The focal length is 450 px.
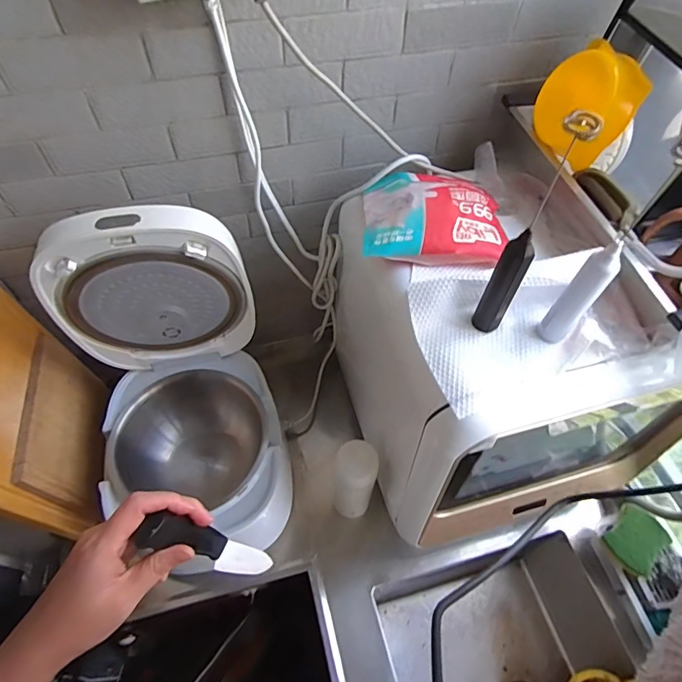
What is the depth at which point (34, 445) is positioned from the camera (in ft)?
2.017

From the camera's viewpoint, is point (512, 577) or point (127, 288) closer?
point (127, 288)

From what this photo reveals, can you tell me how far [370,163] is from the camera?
670mm

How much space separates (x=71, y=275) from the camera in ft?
1.724

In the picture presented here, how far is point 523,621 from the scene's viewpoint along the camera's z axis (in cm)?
85.9

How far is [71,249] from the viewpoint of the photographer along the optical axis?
0.503m

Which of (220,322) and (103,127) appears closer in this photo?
(103,127)

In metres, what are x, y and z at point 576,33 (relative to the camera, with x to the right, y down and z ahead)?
(0.311, -0.406, 0.594)

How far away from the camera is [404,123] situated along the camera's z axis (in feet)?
2.094

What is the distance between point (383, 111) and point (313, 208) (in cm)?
17.5

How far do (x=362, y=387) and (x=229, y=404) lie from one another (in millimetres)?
296

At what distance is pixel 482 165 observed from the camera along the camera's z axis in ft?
2.038

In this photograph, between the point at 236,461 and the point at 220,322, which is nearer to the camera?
the point at 220,322

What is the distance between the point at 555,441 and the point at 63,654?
2.446 ft

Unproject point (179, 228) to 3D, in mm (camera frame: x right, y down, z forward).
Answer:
(-188, -131, 524)

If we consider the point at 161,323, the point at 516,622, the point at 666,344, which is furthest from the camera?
the point at 516,622

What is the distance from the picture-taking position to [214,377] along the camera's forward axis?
67.4cm

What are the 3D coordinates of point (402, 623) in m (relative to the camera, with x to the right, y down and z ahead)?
(0.118, 0.542, 0.862)

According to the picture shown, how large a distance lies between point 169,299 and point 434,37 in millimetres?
478

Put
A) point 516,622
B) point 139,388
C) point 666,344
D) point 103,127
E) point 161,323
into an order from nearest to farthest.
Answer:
1. point 666,344
2. point 103,127
3. point 161,323
4. point 139,388
5. point 516,622

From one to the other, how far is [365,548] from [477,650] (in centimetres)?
28.1

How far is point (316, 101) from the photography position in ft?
1.905

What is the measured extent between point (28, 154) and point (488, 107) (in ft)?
2.003
